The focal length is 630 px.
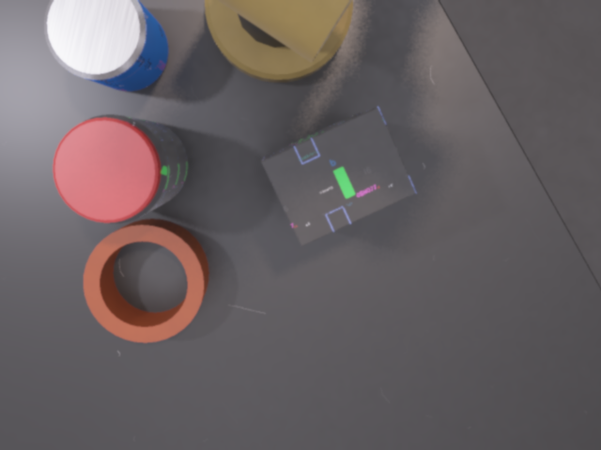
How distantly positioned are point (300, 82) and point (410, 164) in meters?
0.13

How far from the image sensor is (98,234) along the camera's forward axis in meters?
0.58

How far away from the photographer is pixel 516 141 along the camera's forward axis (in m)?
0.58

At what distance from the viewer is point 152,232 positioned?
0.53 meters

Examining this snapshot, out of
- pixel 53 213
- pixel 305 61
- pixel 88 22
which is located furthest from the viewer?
pixel 53 213

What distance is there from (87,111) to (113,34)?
13.1 centimetres

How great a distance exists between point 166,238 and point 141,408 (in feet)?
0.60

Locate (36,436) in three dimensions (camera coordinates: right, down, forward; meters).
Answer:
(-0.256, 0.205, 0.599)

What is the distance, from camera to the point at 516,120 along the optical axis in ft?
4.23

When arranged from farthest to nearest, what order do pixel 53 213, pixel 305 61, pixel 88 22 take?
pixel 53 213, pixel 305 61, pixel 88 22

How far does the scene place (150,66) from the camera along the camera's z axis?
1.658 ft

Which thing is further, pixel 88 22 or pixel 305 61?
pixel 305 61

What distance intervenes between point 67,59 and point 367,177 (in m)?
0.23

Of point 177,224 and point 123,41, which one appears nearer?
point 123,41

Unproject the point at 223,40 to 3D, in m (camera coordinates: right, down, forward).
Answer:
(-0.065, -0.156, 0.527)

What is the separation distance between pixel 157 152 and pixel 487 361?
377 millimetres

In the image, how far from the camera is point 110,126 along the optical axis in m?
0.42

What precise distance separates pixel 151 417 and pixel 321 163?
1.086 feet

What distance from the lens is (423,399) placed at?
613 mm

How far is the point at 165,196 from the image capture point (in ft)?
1.59

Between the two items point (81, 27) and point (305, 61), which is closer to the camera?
point (81, 27)

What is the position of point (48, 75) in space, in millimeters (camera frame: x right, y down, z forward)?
(-227, -135, 557)

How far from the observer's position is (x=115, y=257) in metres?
0.58
